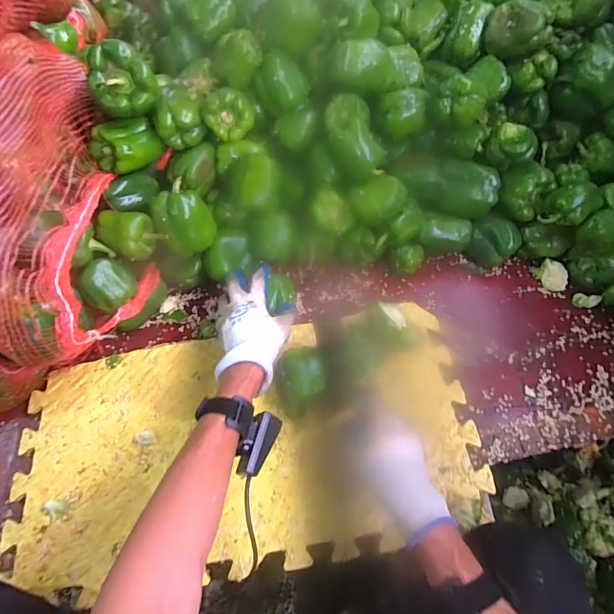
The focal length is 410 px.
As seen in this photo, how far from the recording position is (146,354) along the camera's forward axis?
1.974 feet

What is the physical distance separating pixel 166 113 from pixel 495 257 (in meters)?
0.529

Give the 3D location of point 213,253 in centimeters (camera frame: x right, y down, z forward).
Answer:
(-14.5, -8.3, 63.5)

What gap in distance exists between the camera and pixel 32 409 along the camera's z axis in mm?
567

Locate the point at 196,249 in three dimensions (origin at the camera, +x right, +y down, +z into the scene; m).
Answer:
(-0.161, -0.084, 0.594)

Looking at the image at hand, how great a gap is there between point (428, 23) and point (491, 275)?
39.9 cm

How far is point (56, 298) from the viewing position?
17.78 inches

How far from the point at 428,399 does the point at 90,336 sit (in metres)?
0.440

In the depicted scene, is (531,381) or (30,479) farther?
(531,381)

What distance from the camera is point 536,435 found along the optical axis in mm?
543

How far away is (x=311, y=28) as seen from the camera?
22.11 inches

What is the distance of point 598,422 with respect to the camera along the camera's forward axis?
55.0cm

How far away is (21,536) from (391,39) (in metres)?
0.818

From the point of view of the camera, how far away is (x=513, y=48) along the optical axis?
0.570 m

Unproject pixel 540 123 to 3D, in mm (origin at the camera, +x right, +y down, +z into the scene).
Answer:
(360, -283, 631)

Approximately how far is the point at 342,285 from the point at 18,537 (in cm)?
54.0

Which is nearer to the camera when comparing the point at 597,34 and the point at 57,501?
the point at 57,501

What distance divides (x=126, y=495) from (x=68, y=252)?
0.308 m

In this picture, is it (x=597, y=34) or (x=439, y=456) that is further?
(x=597, y=34)

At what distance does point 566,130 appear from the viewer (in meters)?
0.634

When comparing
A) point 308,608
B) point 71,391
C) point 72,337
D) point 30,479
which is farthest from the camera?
point 308,608

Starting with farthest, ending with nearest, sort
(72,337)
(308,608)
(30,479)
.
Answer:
(308,608) → (30,479) → (72,337)

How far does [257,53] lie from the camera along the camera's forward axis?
0.585 m
